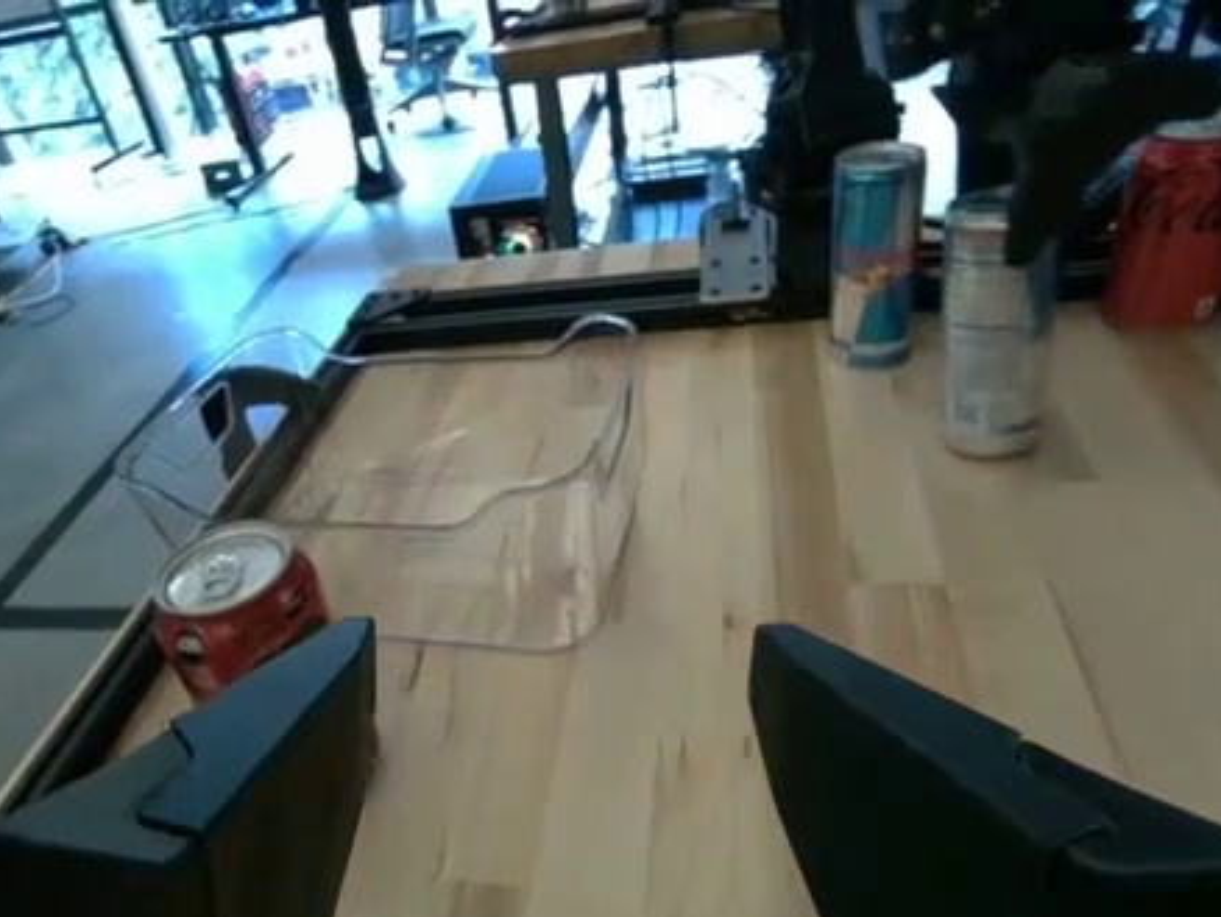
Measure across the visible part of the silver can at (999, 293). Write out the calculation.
Physical size ≈ 14.1 cm
Edge pixels: (999, 190), (999, 455)
Size in pixels = 455 − 190 = 265 px
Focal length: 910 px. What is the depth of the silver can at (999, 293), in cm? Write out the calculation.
Depth = focal length × physical size ÷ size in pixels = 910 × 14.1 ÷ 265 = 48.4 cm
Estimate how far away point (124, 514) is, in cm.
223.3
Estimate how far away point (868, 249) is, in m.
0.557
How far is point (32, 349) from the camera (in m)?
3.236
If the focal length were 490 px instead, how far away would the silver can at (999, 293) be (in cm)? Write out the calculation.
Depth = focal length × physical size ÷ size in pixels = 490 × 14.1 ÷ 265 = 26.1 cm
